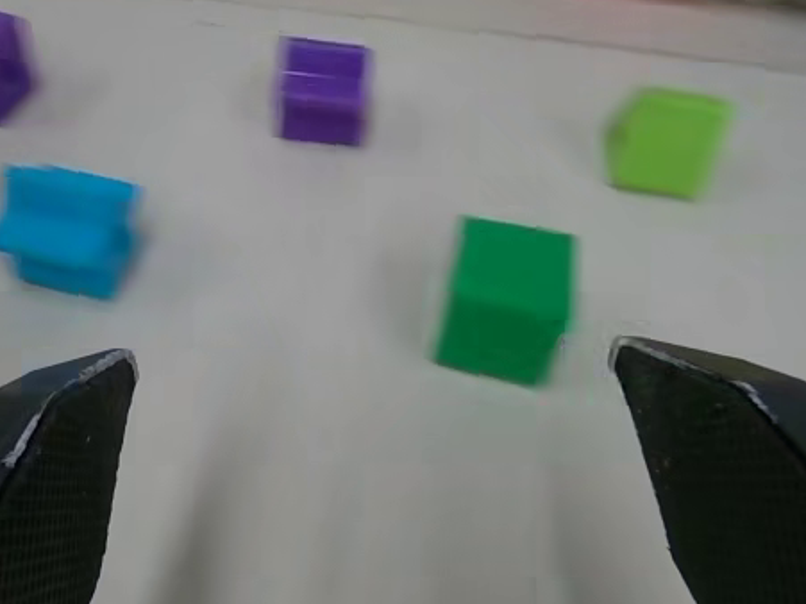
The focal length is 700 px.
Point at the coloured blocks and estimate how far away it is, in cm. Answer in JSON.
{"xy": [508, 297], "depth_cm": 15.9}
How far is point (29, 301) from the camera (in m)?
0.195
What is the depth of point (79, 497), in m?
0.080
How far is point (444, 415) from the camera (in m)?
0.173
